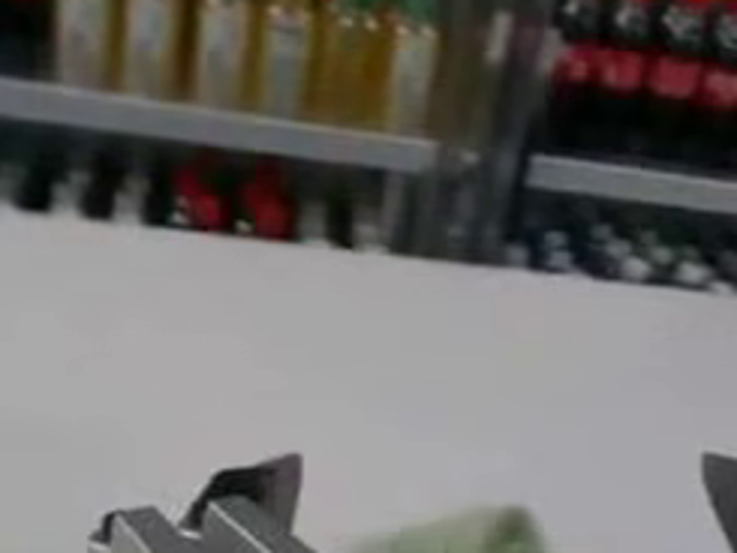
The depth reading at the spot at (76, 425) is four hundred eighteen millimetres.
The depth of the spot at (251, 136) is one thousand one hundred ten millimetres.
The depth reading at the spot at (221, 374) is four hundred seventy-four millimetres.
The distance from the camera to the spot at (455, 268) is six hundred thirty-three millimetres.
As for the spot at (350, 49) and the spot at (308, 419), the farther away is the spot at (350, 49).
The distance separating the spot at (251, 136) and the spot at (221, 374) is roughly six hundred seventy millimetres.
